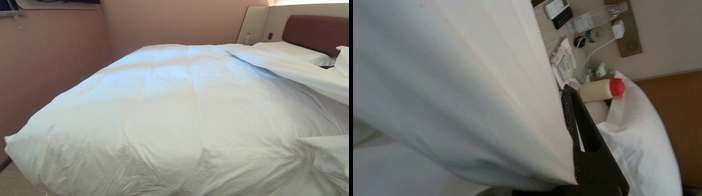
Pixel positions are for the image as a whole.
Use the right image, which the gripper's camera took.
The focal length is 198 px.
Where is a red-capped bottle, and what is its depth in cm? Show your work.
Location: (602, 89)
Edges: (600, 80), (604, 100)
Size in pixels = sqrt((604 - 600)^2 + (100 - 80)^2) = 20 px
True size ≈ 8.4 cm
Depth = focal length * true size / size in pixels = 198 * 8.4 / 20 = 83.2 cm
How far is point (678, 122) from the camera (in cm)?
90.3
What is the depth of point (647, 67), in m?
0.889
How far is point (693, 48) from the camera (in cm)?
77.3
